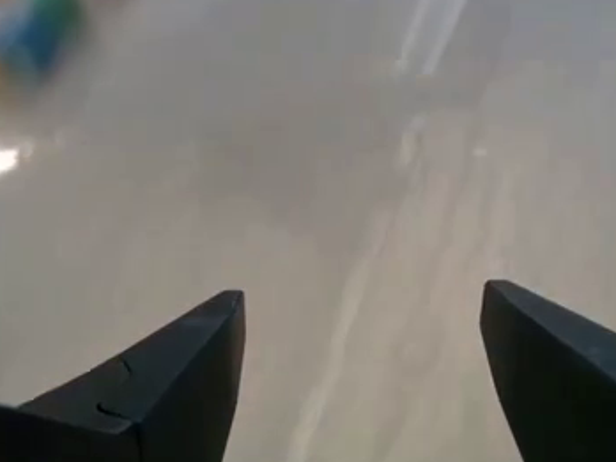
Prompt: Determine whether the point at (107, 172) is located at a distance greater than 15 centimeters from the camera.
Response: Yes.

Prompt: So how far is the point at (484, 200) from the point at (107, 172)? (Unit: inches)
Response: 8.4 inches.

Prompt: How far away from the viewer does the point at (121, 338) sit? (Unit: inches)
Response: 11.0 inches.

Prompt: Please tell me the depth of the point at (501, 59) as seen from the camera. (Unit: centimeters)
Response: 30.0 centimeters.

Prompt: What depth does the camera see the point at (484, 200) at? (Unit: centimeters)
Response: 26.3 centimeters.

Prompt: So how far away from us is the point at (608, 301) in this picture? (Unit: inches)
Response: 9.0 inches.

